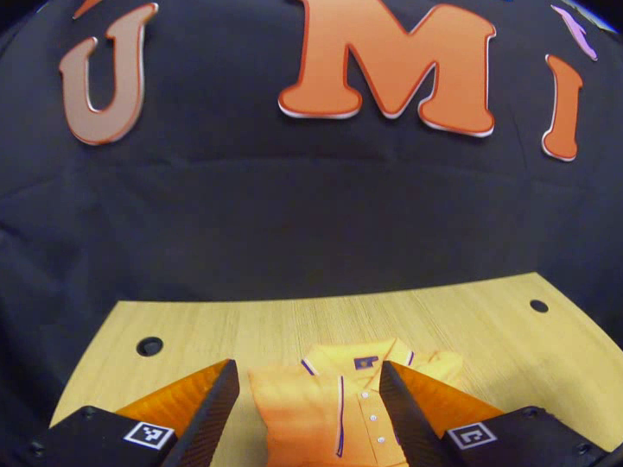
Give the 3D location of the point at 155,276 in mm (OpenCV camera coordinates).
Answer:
(-342, 102, 530)

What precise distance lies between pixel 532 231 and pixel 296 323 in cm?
64.9

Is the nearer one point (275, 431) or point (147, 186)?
point (275, 431)

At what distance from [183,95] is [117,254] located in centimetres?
38.7

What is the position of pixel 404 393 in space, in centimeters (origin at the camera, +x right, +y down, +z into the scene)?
(4.4, 8.2, 10.2)

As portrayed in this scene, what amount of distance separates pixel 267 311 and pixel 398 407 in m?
0.489

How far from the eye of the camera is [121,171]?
0.403m

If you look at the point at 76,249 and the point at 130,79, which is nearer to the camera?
the point at 130,79

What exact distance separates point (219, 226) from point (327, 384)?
0.365 meters

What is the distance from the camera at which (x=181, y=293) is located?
562 mm

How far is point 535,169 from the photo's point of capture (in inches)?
17.38

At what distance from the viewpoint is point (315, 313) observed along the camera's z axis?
1.807 feet

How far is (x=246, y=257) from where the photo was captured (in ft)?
1.768

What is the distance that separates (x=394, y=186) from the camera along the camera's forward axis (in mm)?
464

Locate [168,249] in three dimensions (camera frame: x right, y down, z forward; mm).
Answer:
(-288, 31, 502)

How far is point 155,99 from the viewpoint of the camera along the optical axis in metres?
0.354

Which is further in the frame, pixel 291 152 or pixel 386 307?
pixel 386 307

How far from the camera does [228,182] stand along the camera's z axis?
0.456 m

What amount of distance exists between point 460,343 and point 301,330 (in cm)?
32.0

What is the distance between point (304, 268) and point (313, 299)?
0.095 metres

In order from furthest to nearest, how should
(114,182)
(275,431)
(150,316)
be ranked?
(150,316), (114,182), (275,431)

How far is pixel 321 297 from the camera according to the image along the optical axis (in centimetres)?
60.7

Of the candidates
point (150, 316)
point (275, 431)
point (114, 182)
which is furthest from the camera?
point (150, 316)
